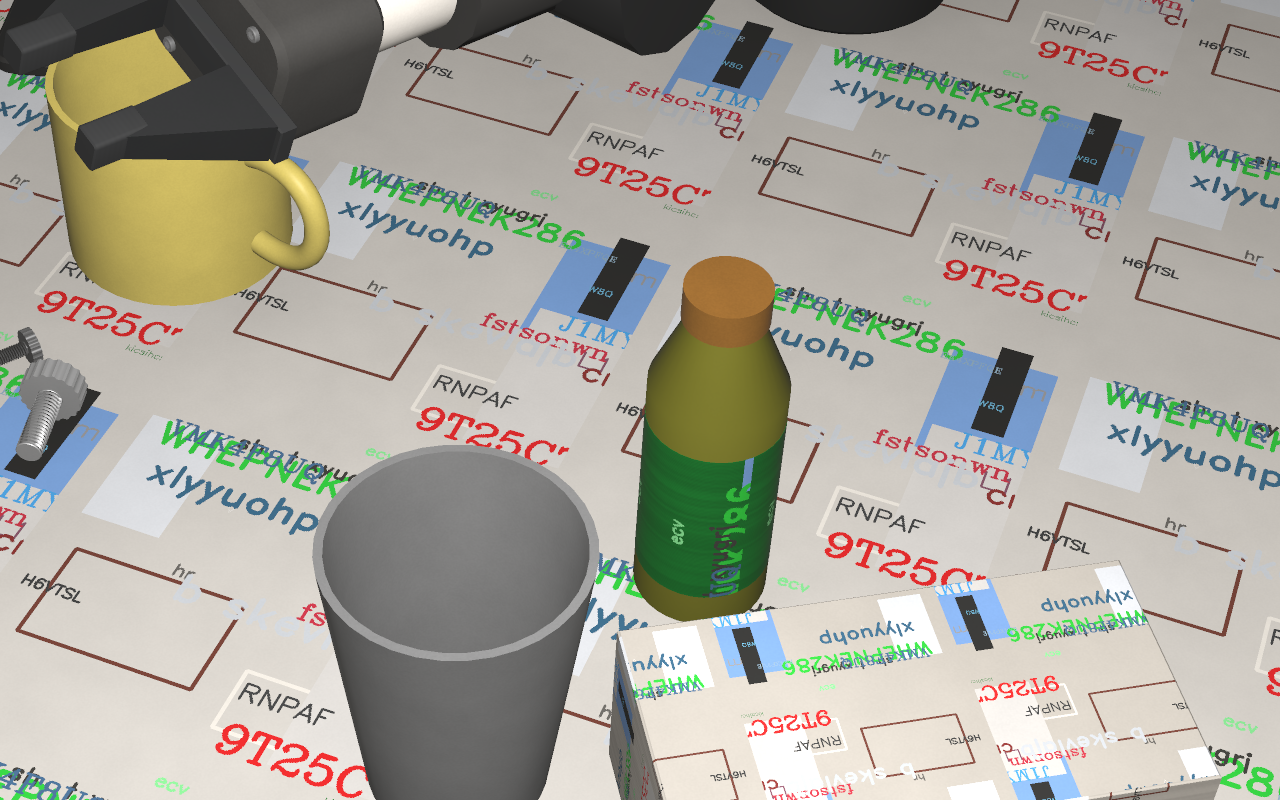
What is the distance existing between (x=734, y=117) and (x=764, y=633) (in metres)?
0.355

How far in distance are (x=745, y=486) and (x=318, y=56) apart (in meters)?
0.212

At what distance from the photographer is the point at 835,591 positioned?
34.67 inches

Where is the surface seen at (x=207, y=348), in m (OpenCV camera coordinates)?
(-0.171, -0.020, 0.953)

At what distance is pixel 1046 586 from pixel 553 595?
0.536ft

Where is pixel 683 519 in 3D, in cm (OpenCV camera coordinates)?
(1.5, 4.1, 82.9)

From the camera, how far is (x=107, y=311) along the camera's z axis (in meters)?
0.965

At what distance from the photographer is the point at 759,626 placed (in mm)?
780

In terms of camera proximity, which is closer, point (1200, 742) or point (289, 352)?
point (1200, 742)

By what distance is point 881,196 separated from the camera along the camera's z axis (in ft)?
3.407

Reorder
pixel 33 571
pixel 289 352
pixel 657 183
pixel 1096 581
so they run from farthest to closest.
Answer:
pixel 657 183 → pixel 289 352 → pixel 33 571 → pixel 1096 581

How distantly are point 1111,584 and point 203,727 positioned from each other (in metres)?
0.310

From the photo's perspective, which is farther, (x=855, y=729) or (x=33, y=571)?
(x=33, y=571)

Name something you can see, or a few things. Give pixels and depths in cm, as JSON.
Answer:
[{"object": "cup", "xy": [456, 590], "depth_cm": 80.5}, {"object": "bolt", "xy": [48, 402], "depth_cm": 90.6}]

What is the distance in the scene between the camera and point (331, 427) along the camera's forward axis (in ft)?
3.038

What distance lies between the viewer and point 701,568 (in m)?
0.845

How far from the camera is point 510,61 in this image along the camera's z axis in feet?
3.582

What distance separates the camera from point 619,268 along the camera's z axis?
3.273ft
